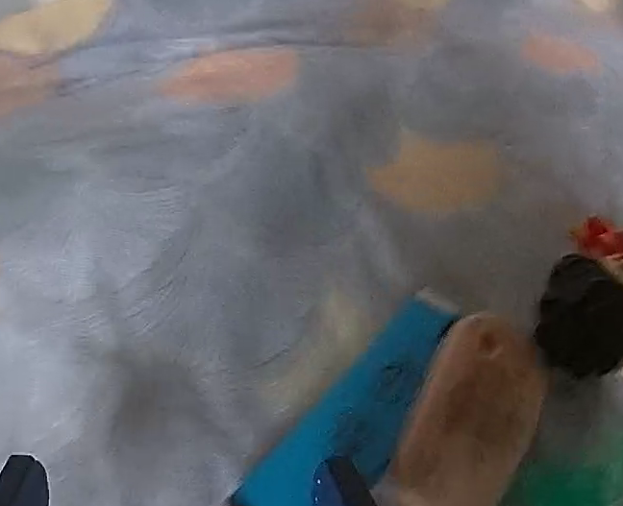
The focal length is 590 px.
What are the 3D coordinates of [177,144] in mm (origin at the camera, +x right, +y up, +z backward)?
(-44, 37, -193)

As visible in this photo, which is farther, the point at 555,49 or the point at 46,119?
the point at 555,49

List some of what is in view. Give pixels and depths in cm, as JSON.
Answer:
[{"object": "blue bar", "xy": [341, 425], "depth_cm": 13.4}]

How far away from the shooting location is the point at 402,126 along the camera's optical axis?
0.233 meters

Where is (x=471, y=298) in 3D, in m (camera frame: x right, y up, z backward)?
(0.050, -0.013, -0.177)

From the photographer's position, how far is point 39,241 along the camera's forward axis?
165mm

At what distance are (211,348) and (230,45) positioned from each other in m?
0.135

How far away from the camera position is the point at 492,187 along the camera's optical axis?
0.699 ft

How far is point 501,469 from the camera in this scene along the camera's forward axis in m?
0.130

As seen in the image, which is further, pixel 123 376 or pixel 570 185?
pixel 570 185

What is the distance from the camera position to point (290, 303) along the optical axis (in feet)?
0.545

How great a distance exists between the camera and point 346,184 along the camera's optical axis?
0.201 metres

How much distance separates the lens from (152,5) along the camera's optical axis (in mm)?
212

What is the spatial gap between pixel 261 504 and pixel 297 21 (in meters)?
0.201

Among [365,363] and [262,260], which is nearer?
[365,363]

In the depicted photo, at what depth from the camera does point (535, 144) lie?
23.3 cm

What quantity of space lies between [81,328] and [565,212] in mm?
173
